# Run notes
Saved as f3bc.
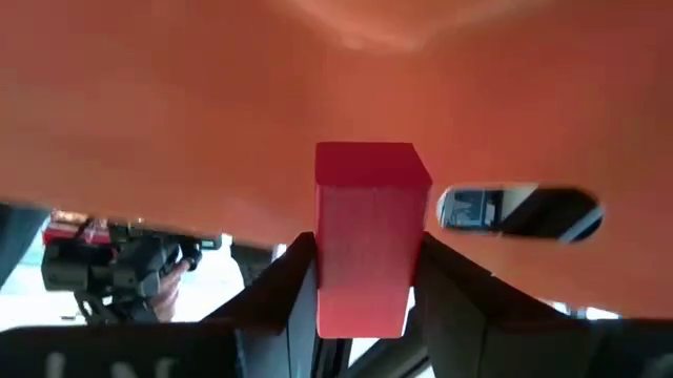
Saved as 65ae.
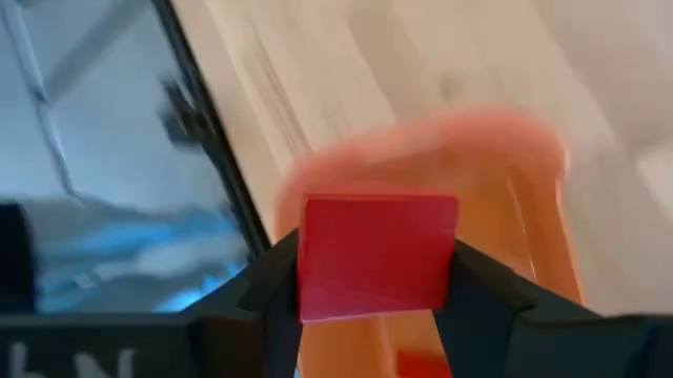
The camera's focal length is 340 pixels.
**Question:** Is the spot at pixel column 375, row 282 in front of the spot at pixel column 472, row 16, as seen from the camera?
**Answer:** yep

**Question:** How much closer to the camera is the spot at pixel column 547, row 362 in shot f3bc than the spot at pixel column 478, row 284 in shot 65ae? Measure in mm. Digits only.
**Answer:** 27

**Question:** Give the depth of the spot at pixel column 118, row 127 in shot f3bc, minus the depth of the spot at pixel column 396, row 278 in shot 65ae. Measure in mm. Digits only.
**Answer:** 37

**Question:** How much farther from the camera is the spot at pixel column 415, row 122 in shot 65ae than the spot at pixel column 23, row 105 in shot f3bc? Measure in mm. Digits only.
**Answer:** 213

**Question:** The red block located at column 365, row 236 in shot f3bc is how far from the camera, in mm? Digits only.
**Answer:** 83

